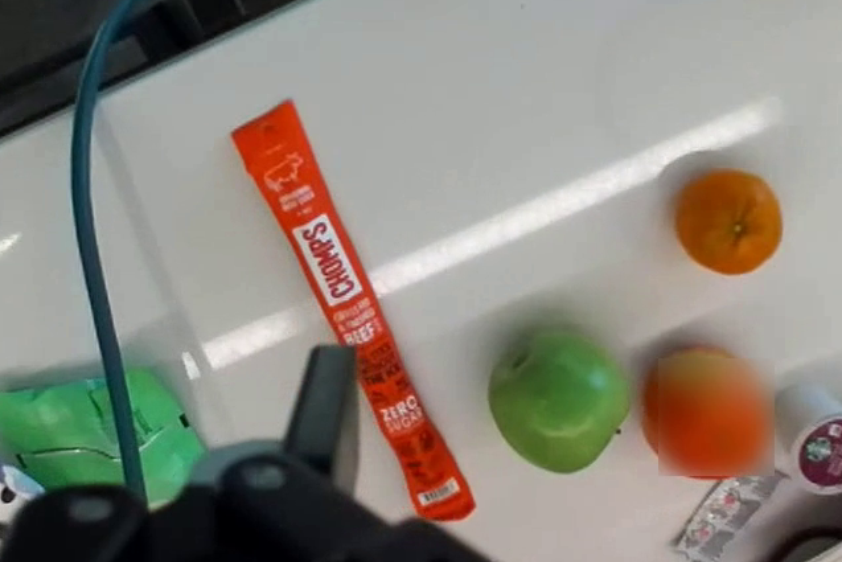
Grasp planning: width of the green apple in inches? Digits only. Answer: 2.8
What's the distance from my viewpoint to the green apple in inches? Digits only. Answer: 18.9
